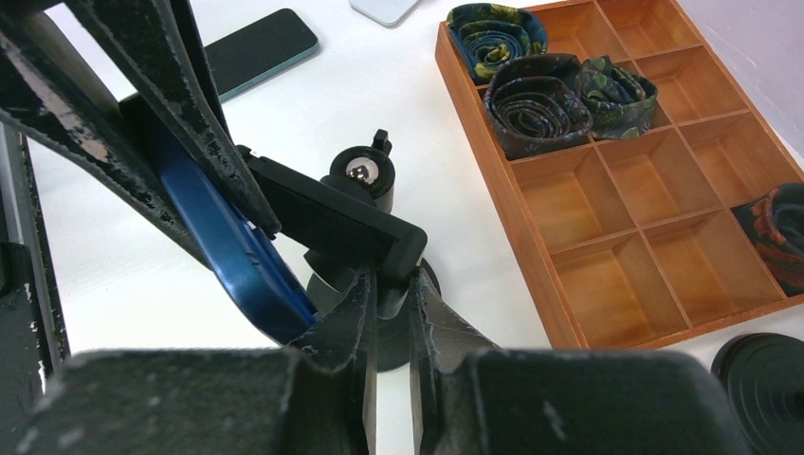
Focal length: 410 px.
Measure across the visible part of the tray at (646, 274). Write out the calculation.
Actual span ≈ 26.6 cm
Opposite edges: (498, 212), (756, 109)
Span in the image = sqrt((756 - 498)^2 + (212 - 109)^2) = 278 px
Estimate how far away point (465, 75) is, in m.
0.382
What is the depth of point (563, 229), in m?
0.378
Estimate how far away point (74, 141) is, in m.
0.072
